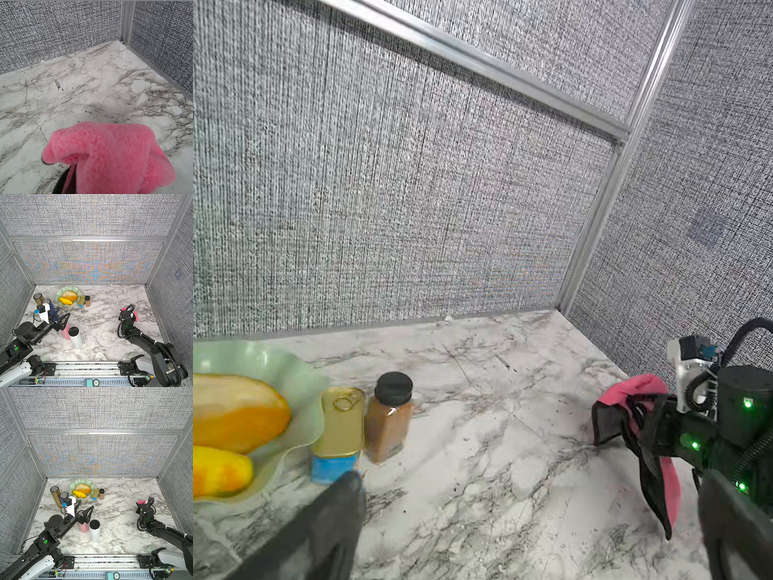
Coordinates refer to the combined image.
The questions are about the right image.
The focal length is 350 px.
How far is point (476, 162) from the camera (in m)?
0.685
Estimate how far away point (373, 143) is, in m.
0.562
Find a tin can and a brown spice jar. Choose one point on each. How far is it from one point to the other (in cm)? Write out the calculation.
Tin can: pixel (340, 420), depth: about 42.2 cm
Brown spice jar: pixel (389, 417), depth: about 41.4 cm
Gap across the image: about 6.2 cm
Depth gap = 42.2 - 41.4 = 0.8 cm
Total distance = sqrt(gap across the image^2 + depth gap^2) = sqrt(6.2^2 + 0.8^2) = 6.3 cm
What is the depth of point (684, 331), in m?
0.785
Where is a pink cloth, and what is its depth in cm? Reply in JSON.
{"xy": [632, 390], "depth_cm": 48.8}
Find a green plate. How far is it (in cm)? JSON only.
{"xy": [294, 371], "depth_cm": 45.5}
